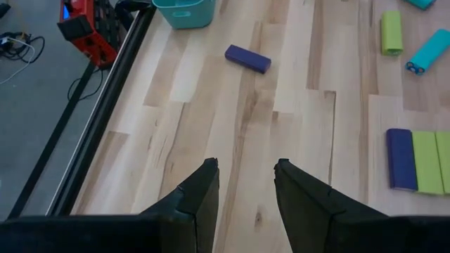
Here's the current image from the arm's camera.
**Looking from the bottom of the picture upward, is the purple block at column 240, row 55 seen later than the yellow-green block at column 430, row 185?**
yes

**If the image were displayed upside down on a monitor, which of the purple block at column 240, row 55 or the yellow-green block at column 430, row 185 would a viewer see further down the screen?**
the purple block

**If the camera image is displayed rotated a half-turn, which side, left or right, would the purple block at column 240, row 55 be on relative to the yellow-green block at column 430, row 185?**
right

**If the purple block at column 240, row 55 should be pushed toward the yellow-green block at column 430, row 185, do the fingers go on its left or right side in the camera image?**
left

